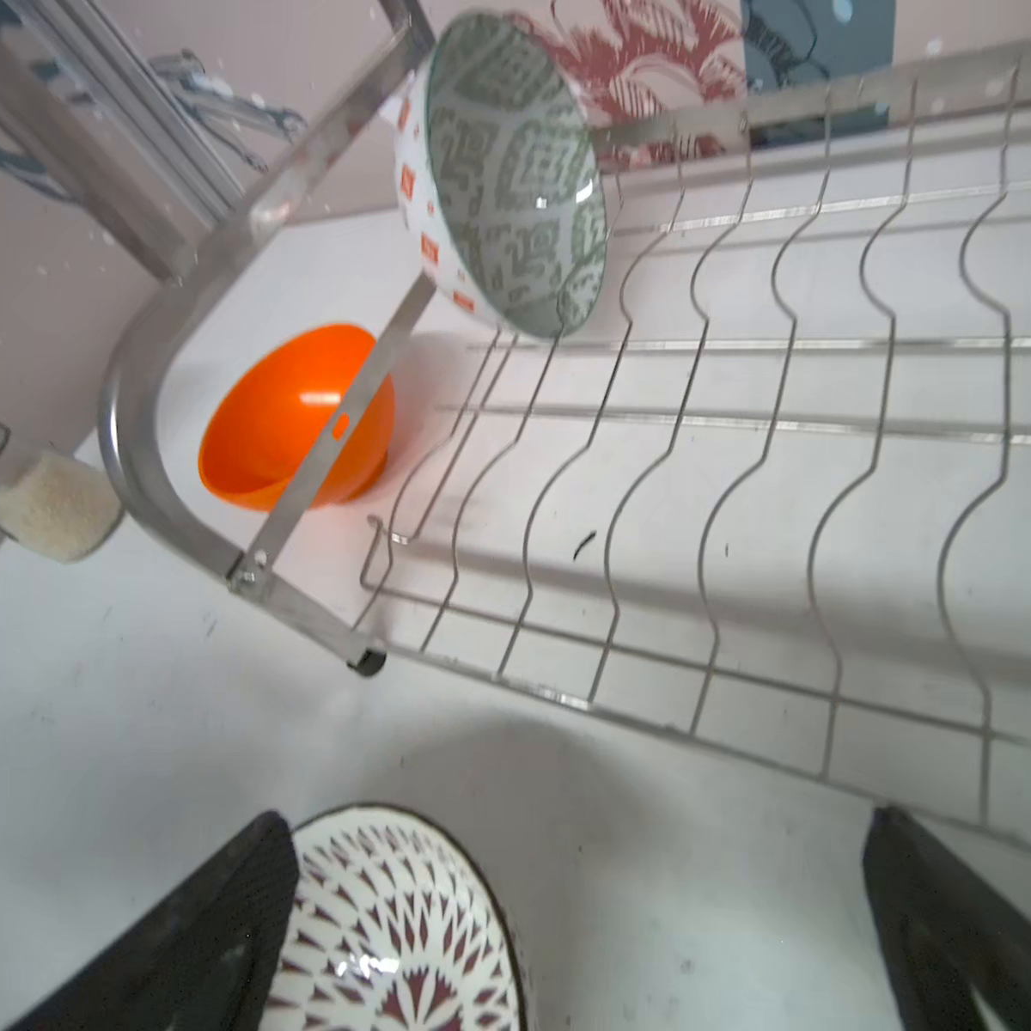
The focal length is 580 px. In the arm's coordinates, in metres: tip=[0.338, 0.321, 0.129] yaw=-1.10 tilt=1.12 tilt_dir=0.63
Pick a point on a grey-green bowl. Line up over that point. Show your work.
Grey-green bowl: at (517, 179)
Where the gripper would land: (692, 895)
Offset right in the image: about -0.038 m
Offset up in the image: about 0.280 m
Image right, in the arm's axes = (cos(yaw), sin(yaw)) = (cos(-1.10), sin(-1.10)) = (0.454, -0.891)
Image up, in the arm's axes = (-sin(yaw), cos(yaw)) = (0.891, 0.454)
Move = offset right * image right + offset up * image up = -0.038 * (0.454, -0.891) + 0.280 * (0.891, 0.454) = (0.232, 0.161) m
New position = tip + move = (0.338, 0.321) + (0.232, 0.161) = (0.570, 0.482) m
Distance to move = sqrt(0.232^2 + 0.161^2) = 0.282 m
Lined up already (within 0.02 m)? 0.282 >= 0.02, so no
